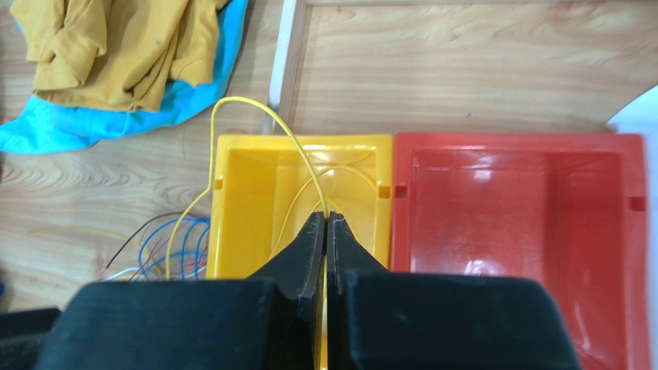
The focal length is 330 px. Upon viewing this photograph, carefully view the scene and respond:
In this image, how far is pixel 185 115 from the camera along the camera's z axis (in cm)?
31.3

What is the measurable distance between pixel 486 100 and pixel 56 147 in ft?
1.491

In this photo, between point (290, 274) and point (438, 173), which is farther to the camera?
point (438, 173)

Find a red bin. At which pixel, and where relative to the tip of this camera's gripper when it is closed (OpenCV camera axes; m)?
[517,231], offset (0.140, 0.017, 0.089)

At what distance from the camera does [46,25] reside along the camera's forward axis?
0.954ft

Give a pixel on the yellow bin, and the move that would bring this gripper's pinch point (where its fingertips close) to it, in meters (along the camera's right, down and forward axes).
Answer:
(232, 223), offset (-0.064, 0.011, 0.083)

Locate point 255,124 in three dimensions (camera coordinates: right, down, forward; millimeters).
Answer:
(-65, -56, 311)

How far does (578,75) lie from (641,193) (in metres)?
0.119

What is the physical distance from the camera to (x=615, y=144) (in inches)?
6.37

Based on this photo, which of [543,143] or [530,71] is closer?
[543,143]

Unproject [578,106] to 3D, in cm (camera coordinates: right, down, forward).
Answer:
(18.1, -5.6, 23.5)

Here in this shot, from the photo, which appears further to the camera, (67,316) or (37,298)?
(37,298)

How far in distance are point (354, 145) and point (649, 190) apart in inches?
5.76

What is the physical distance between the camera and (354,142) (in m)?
0.202

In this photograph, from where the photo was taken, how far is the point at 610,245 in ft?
0.538

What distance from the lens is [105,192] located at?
14.22 inches

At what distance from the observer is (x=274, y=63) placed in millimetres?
283

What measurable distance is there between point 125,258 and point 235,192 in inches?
7.82

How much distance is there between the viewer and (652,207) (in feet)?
0.510

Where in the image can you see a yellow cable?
[259,105]
